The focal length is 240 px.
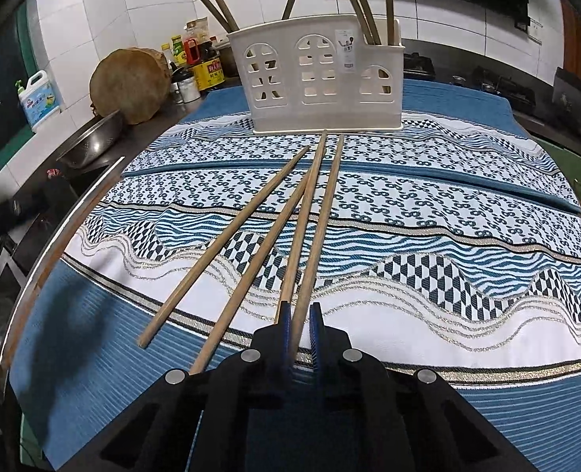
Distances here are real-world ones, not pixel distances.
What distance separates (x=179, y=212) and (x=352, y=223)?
0.162 metres

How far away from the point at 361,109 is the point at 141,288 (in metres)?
0.284

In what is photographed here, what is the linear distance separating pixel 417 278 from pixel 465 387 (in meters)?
0.075

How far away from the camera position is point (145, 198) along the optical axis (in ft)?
0.849

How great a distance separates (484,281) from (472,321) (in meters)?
0.033

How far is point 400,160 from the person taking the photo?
21.0 cm

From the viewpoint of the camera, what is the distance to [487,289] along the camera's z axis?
11.7 cm

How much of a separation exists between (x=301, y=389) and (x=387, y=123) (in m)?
0.280

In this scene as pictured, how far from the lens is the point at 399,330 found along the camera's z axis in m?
0.117

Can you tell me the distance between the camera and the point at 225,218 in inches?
7.90

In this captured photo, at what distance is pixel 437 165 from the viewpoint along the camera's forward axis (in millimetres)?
196

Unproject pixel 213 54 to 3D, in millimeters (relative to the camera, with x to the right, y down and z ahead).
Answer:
(-266, -627, 634)

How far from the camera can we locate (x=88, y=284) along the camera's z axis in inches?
7.18

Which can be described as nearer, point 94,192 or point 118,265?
point 118,265

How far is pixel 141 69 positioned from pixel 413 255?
83.5 cm

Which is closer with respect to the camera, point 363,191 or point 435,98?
point 363,191

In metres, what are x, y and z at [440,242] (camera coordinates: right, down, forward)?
(0.104, 0.003, 0.146)

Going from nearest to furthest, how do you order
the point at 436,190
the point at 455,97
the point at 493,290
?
the point at 493,290 → the point at 436,190 → the point at 455,97

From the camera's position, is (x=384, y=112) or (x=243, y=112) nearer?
(x=384, y=112)

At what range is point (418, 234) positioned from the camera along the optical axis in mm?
156

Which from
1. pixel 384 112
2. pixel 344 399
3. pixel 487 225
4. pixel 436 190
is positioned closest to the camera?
pixel 344 399

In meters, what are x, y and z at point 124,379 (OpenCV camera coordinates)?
(-0.117, 0.097, 0.118)

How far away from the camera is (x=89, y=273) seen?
7.59 inches
